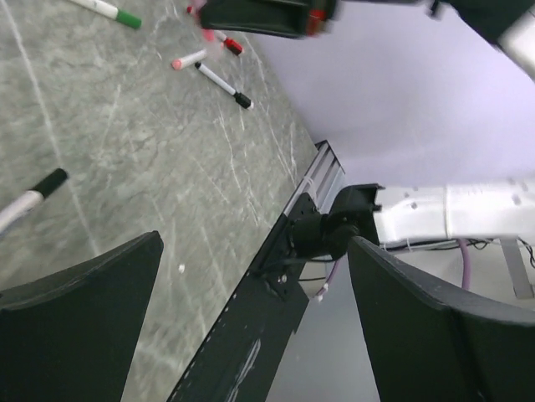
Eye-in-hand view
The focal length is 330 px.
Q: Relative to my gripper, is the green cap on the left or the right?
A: Left, no doubt.
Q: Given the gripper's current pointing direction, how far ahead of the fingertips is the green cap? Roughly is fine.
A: It's 31 centimetres.
